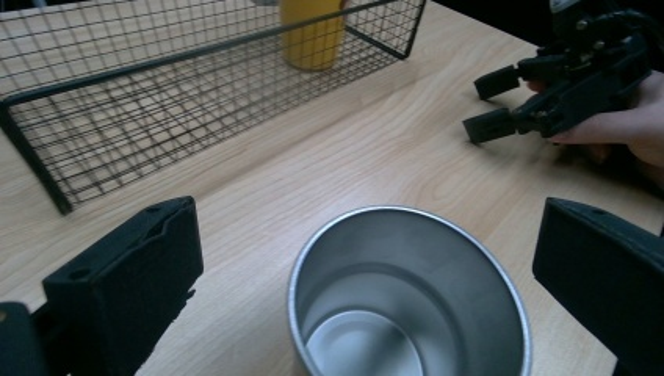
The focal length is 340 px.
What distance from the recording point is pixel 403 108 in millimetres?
337

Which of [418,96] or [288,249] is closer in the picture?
[288,249]

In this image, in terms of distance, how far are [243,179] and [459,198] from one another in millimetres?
164

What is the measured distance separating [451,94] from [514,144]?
8.8 cm

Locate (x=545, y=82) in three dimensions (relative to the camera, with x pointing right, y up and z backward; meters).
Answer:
(0.202, 0.100, -0.319)

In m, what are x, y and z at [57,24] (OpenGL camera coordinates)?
(-0.297, 0.177, -0.365)

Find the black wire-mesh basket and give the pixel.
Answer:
[157,102]

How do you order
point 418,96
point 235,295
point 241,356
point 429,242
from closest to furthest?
point 429,242 < point 241,356 < point 235,295 < point 418,96

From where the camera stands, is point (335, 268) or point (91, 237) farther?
point (91, 237)

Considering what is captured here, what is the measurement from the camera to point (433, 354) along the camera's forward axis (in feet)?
0.531

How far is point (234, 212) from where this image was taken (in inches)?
8.95

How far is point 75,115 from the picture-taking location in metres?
0.269

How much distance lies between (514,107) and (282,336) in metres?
0.336

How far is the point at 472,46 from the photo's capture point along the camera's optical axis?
46.4cm

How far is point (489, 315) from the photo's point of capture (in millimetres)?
128

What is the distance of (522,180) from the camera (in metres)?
0.286

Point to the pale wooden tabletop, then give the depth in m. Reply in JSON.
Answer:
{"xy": [375, 148], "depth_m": 0.290}

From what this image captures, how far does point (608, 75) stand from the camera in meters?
0.245

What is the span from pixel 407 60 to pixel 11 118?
0.369 metres
